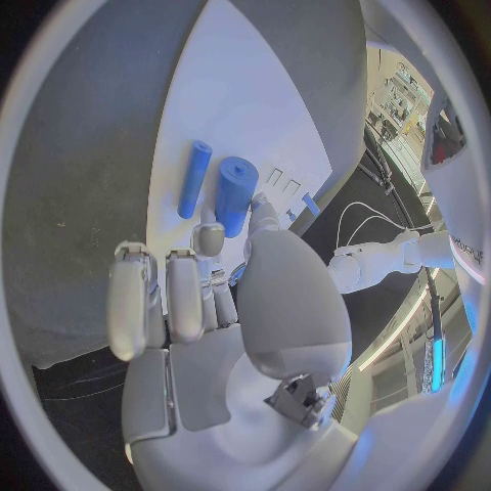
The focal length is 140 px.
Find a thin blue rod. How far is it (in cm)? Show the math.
Position in the image: (193, 179)
Endpoints: (185, 218), (203, 143)
Apparent size = √((203 − 185)² + (218 − 143)²) = 77 px
True size ≈ 5.0 cm
Distance = focal length × true size / apparent size = 140 × 5.0 / 77 = 9.1 cm
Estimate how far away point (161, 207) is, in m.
0.103
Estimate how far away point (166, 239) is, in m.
0.133
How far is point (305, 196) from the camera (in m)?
0.268
